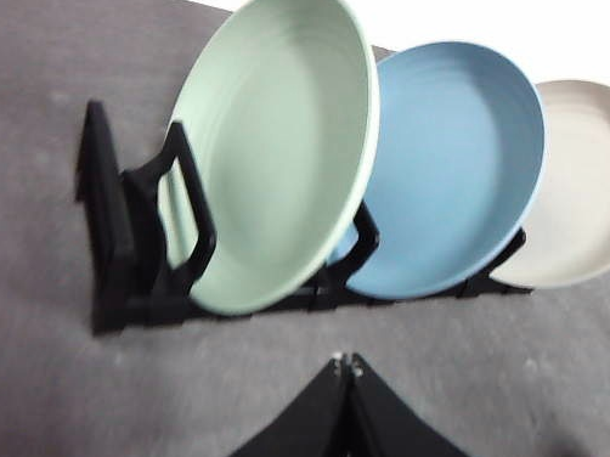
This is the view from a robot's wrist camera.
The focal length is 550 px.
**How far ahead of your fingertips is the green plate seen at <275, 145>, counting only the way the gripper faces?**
It's 26.3 cm.

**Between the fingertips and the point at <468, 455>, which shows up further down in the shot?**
The point at <468, 455> is further down in the shot.

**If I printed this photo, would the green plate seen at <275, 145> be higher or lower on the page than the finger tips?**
In the photo, the green plate seen at <275, 145> appears higher than the finger tips.

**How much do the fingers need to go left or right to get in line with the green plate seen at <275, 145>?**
Probably 4.9 cm left.

